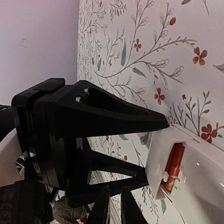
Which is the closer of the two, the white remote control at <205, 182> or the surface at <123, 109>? the white remote control at <205, 182>
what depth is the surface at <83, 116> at ~9.0 cm
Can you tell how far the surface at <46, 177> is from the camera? ~10.6 cm
